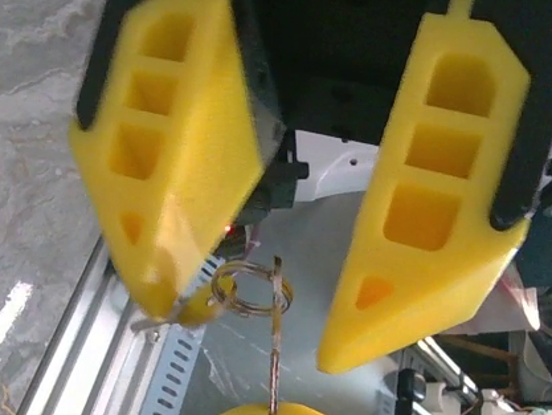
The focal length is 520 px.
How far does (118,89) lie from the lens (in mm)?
101

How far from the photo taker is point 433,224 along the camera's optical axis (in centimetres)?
9.0

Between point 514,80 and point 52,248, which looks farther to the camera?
point 52,248

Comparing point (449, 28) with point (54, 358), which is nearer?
point (449, 28)

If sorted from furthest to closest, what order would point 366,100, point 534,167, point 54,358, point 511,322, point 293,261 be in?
point 511,322
point 293,261
point 54,358
point 366,100
point 534,167

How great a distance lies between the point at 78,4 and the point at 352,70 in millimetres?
404

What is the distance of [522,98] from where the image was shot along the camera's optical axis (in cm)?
8.6

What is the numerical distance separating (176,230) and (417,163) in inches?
1.83

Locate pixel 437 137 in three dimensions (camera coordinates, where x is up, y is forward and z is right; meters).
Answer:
(0.012, 0.089, 0.027)

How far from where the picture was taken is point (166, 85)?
10.1cm

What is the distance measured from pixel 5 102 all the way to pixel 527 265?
2.236 ft

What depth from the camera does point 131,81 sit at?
0.101 metres

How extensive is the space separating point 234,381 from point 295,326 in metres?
0.115

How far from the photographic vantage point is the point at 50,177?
399 mm

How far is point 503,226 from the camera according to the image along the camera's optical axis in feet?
0.268

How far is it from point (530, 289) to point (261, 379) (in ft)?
1.511

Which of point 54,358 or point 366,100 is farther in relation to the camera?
point 54,358

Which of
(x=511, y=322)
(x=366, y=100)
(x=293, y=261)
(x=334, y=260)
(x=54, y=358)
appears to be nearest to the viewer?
(x=366, y=100)

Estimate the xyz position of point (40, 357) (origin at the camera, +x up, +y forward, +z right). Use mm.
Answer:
(-106, 358, -168)

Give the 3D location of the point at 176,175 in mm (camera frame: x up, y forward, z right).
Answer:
(6, 95, -18)

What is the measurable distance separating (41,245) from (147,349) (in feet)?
0.405

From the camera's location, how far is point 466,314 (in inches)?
3.83

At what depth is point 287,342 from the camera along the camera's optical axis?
573 mm
